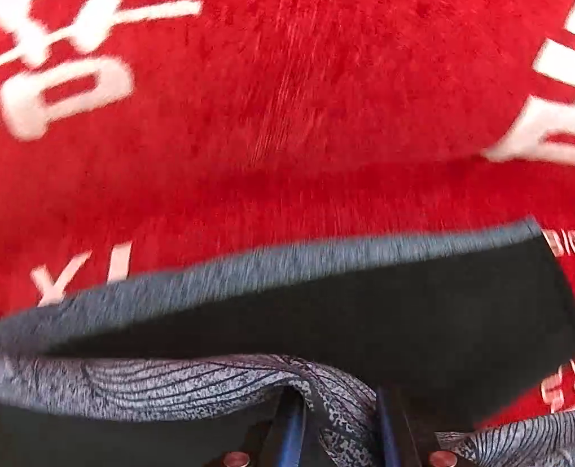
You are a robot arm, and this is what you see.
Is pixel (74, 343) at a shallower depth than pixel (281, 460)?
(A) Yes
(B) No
B

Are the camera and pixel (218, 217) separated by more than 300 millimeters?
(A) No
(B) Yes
A

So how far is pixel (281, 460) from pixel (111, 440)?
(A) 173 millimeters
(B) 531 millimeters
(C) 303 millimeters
A

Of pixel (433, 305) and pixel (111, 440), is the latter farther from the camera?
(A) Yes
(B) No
B

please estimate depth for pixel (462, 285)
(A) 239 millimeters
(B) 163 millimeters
A

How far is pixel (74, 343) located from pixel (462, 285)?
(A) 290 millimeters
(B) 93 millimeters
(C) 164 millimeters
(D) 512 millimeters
A

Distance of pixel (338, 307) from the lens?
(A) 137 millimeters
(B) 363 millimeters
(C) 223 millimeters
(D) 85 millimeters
C

